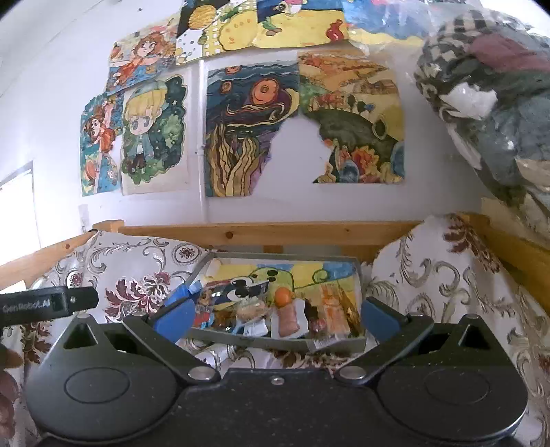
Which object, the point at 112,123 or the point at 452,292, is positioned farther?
the point at 112,123

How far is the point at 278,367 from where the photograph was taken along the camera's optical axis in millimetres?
356

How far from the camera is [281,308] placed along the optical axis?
0.429 meters

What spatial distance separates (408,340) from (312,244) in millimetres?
534

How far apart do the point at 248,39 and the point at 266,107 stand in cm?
22.1

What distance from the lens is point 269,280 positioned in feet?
1.830

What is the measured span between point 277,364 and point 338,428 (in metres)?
0.358

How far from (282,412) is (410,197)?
666mm

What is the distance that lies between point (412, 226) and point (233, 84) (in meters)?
0.586

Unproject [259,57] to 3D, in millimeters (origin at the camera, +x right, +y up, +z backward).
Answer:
(-52, 487, -573)

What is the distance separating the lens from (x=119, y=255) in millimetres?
499

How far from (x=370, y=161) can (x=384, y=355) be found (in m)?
0.615

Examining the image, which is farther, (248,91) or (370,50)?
(248,91)

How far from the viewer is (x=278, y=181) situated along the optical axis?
648mm

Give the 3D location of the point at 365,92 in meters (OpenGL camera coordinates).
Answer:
(0.223, 0.367, -0.555)

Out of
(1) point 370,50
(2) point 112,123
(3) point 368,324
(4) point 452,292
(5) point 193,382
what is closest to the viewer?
(5) point 193,382

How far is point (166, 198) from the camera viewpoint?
0.705m

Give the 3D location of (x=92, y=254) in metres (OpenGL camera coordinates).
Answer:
(-0.423, -0.040, -0.475)

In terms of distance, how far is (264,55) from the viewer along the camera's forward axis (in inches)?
22.44

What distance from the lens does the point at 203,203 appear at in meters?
0.689

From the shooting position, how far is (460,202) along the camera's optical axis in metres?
0.573

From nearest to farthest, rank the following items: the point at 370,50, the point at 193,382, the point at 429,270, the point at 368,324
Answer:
1. the point at 193,382
2. the point at 368,324
3. the point at 429,270
4. the point at 370,50

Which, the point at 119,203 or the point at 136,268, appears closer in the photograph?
the point at 136,268
